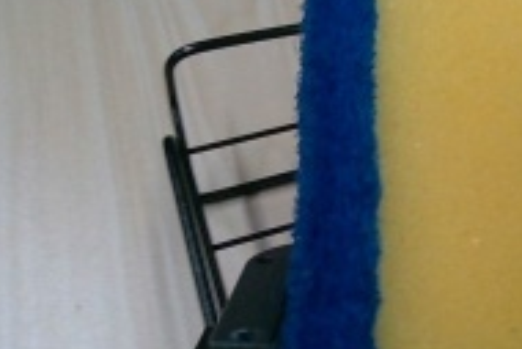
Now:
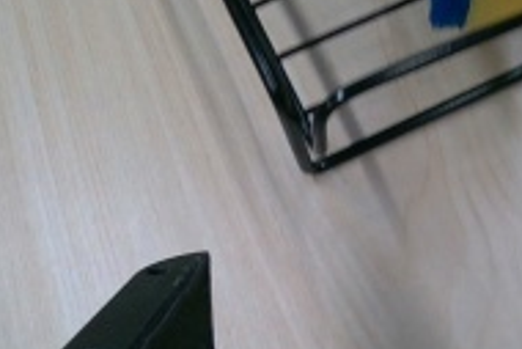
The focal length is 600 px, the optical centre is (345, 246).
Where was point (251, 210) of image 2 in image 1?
out of view
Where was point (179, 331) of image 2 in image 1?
on the gripper
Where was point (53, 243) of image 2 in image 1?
out of view
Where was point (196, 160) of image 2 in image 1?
out of view
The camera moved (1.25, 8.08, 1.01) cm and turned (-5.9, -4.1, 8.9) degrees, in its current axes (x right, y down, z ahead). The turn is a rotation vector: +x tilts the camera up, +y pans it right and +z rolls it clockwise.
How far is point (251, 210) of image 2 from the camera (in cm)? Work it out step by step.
In image 1: out of view, so can't triangulate
Depth by eye ≈ 17.8 cm
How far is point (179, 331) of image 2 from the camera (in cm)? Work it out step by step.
In image 1: it moves with the camera, so can't triangulate
Depth by eye ≈ 8.2 cm
